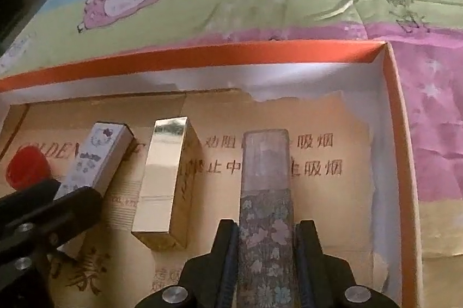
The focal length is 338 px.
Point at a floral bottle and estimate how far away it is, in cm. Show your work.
Position in the image: (265, 233)
Edge pixels: (239, 227), (293, 228)
Apparent size = √((293 - 239)² + (228 - 227)²) = 54 px
Actual size ≈ 2.0 cm
Distance = focal length × actual size / apparent size = 338 × 2.0 / 54 = 12.5 cm
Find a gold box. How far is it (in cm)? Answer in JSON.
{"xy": [166, 183], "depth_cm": 13.5}
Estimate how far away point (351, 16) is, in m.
0.22
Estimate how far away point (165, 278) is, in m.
0.13
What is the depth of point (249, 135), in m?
0.15
